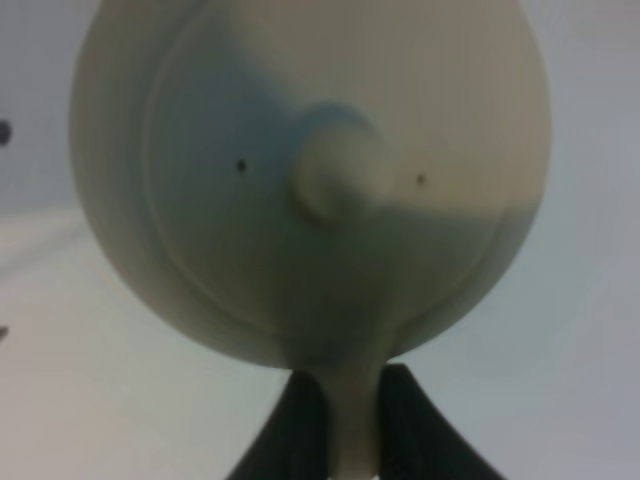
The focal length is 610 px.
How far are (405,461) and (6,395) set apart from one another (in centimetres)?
17.8

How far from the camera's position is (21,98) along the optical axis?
0.164 meters

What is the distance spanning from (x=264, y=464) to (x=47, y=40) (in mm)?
129

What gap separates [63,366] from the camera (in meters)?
0.224

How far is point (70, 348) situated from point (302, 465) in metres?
0.163

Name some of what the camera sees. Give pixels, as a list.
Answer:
- brown teapot (309,180)

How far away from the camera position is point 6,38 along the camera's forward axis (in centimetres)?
15.4

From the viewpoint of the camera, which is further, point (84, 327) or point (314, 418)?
point (84, 327)

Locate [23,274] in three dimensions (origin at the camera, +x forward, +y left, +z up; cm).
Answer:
(19.0, 9.2, -1.0)

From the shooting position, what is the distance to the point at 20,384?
21.5 cm

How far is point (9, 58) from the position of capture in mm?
157

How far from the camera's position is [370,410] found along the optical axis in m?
0.111

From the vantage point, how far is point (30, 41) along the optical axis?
0.516ft

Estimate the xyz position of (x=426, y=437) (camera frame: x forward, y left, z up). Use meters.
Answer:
(0.089, -0.015, -0.028)

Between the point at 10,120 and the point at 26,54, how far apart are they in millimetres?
18

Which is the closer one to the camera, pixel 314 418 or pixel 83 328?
pixel 314 418

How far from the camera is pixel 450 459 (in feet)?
0.271
